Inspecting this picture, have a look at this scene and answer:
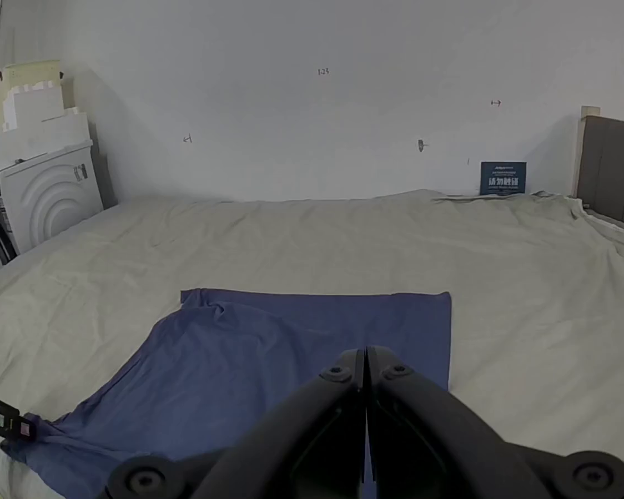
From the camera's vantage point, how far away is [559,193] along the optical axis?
923mm

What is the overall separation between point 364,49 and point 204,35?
0.67 metres

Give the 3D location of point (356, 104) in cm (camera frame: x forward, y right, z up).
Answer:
(102.5, 14.6, 51.2)

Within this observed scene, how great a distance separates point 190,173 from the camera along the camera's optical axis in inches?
53.55

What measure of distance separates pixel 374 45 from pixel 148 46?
103.8 centimetres

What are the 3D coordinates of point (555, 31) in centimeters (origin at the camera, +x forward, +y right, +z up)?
(67.4, 81.5, 74.7)

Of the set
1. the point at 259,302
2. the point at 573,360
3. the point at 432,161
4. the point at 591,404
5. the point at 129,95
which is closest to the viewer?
the point at 591,404

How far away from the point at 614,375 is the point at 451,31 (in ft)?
3.50

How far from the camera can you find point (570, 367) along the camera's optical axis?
0.31 m

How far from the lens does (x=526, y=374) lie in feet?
1.10

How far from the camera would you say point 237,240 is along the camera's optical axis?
0.87 m

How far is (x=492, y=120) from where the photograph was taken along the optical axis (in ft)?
2.96

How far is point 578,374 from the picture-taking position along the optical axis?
0.982 ft

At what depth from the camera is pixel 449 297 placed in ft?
1.68

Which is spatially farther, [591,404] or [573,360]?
[573,360]

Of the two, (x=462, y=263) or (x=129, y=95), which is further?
(x=129, y=95)

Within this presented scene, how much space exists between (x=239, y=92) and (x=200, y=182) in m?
0.44

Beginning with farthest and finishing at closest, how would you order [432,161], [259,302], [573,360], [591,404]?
[432,161] → [259,302] → [573,360] → [591,404]

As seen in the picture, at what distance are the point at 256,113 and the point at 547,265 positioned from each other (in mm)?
1099

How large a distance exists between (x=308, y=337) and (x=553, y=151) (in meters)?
1.07

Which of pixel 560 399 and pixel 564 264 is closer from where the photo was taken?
pixel 560 399

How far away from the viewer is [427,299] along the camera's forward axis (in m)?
0.52

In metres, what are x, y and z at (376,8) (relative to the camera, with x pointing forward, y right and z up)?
(0.848, 0.186, 0.818)
